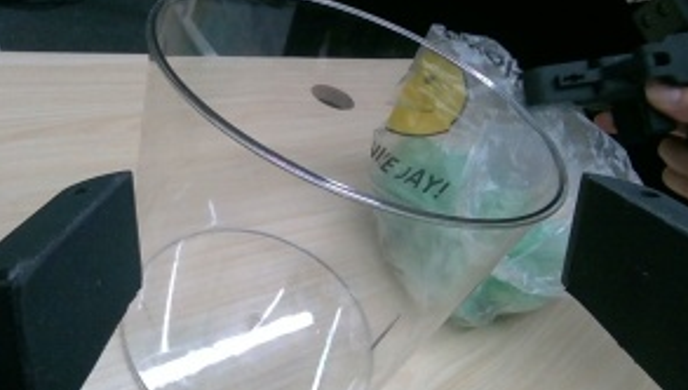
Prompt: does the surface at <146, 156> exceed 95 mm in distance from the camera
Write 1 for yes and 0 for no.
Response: 1

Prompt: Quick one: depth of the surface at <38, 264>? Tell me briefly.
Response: I'd estimate 60 mm.

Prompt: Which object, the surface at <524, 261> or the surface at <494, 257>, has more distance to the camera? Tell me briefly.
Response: It would be the surface at <524, 261>.

